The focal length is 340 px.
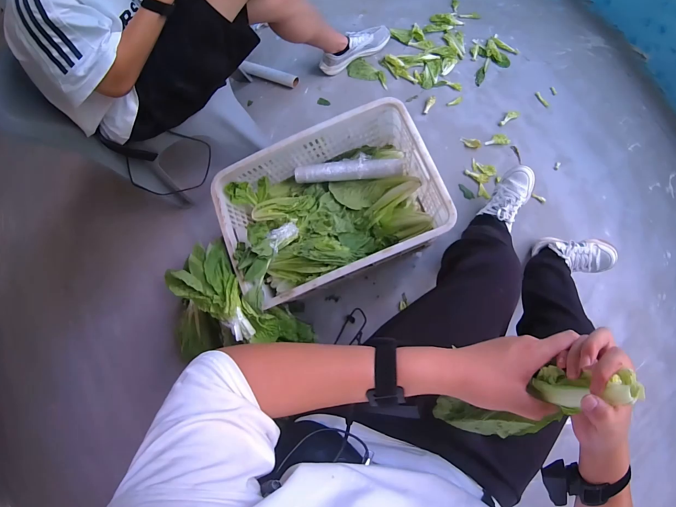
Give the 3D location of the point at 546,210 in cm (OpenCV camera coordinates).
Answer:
(67.9, -14.1, 95.5)

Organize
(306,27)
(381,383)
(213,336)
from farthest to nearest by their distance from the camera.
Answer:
1. (213,336)
2. (306,27)
3. (381,383)

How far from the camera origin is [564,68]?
979 millimetres

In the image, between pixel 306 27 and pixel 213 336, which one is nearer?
pixel 306 27

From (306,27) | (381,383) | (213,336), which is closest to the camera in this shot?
(381,383)

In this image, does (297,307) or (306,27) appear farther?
(297,307)

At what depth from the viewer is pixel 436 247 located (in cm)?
100.8

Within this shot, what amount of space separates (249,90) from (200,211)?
0.48 metres

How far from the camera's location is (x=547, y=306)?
1.908 ft

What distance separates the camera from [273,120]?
1.12 m

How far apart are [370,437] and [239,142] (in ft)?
2.73

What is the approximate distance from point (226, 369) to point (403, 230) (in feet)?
2.26

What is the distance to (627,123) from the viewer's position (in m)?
0.95

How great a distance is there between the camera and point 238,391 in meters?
0.29

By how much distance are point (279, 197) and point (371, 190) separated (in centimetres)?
26.6

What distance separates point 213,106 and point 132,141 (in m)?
0.23

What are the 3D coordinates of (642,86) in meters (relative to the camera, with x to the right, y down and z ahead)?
(1.372, -0.788, 0.943)

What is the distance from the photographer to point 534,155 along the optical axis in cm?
97.2

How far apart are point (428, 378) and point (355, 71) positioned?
110.8 cm

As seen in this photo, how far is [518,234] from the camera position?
987 mm

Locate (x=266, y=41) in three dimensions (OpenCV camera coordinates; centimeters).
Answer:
(-32.4, -82.9, 114.2)

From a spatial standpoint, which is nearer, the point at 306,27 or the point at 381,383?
the point at 381,383

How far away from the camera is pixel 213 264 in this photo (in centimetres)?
78.8
